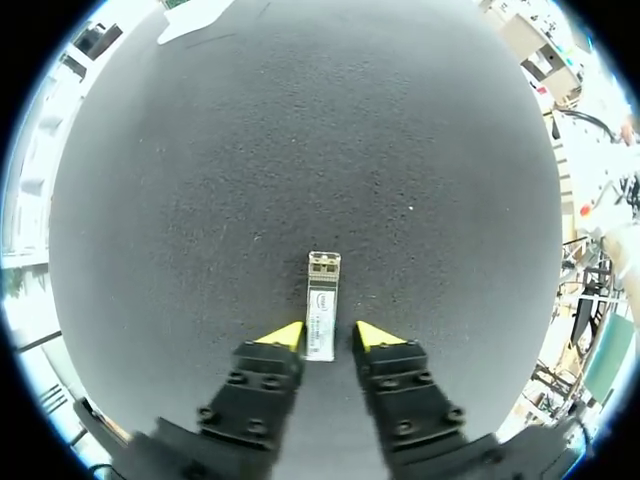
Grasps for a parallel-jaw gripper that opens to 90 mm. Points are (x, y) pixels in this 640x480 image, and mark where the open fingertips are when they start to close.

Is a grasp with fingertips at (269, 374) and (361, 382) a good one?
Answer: No

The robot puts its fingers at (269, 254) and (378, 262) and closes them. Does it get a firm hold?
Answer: Yes

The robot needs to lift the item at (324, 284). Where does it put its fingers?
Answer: [[285, 304], [356, 307]]

